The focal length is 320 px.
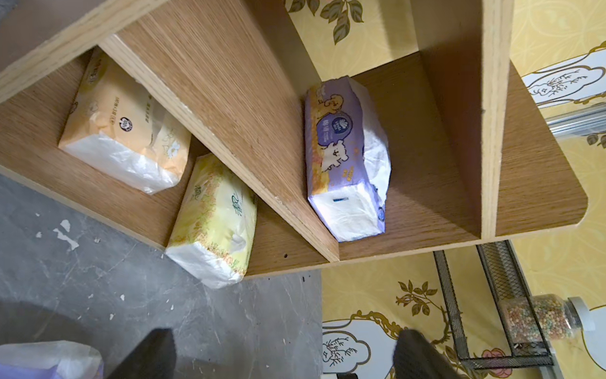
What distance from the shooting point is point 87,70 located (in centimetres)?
26.6

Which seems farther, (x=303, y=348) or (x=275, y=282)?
(x=303, y=348)

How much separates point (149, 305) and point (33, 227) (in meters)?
0.130

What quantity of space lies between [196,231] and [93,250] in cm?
9.0

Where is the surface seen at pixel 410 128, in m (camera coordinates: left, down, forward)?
(-0.130, -0.072, 0.402)

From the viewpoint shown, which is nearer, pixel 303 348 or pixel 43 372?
pixel 43 372

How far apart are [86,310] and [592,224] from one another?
88.2 centimetres

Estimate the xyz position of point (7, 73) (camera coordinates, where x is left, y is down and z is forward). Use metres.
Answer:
(0.143, -0.052, 0.141)

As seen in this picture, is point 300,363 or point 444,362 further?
point 300,363

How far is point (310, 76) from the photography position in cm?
43.0

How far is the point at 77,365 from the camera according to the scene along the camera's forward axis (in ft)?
0.680

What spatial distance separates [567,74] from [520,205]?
1.874ft

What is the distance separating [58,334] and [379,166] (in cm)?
28.6

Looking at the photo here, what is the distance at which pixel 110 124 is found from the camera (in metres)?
0.236

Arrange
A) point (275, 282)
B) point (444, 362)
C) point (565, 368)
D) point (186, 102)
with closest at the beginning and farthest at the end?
point (444, 362), point (186, 102), point (275, 282), point (565, 368)

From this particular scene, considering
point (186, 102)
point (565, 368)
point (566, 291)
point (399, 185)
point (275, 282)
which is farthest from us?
point (566, 291)

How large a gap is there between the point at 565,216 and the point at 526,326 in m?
0.340

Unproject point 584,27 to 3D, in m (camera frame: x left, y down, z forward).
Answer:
(-0.520, -0.283, 0.616)

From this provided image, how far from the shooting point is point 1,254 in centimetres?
21.2

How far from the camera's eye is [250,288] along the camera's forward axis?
49.8cm

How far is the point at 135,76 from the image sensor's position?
0.146 m

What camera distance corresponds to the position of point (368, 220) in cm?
32.5

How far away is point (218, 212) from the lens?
0.333 m
